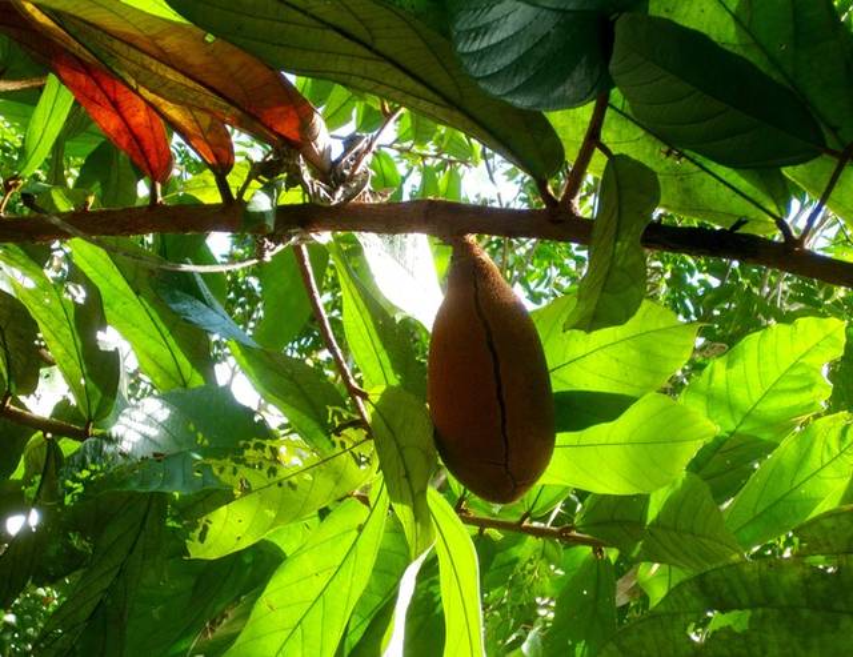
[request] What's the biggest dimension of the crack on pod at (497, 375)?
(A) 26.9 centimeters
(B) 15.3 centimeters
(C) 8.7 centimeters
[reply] B
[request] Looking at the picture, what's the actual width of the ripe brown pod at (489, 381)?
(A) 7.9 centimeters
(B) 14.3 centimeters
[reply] A
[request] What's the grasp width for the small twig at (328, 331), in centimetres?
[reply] 0.8 centimeters
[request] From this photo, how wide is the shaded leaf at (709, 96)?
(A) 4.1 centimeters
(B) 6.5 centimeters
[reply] B
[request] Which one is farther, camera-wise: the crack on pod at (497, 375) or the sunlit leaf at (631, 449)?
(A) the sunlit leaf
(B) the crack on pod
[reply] A
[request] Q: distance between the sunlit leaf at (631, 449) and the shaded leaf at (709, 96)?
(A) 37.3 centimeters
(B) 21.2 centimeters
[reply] A
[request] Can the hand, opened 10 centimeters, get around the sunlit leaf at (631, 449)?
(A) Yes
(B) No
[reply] A
